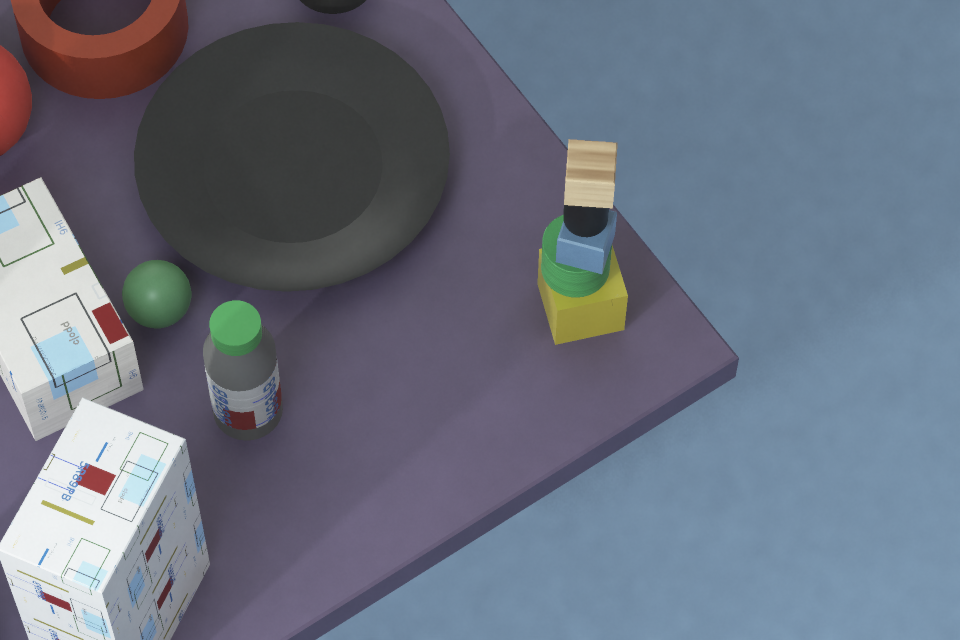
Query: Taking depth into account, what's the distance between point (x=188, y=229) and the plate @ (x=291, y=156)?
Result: ~0.09 m
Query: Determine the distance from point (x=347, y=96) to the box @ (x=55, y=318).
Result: ~0.27 m
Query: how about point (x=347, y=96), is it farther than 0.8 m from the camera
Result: yep
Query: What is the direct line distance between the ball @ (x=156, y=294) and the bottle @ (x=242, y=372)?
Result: ~0.11 m
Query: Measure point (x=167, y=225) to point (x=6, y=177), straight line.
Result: ~0.12 m
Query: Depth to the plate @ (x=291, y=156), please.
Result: ~1.83 m
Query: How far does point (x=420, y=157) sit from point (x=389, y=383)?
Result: ~0.16 m
